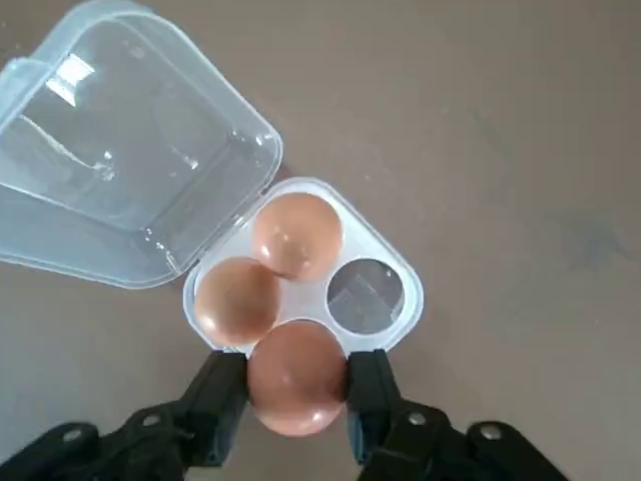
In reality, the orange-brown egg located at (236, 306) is 4 centimeters wide.
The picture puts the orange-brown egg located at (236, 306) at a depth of 18 centimeters.
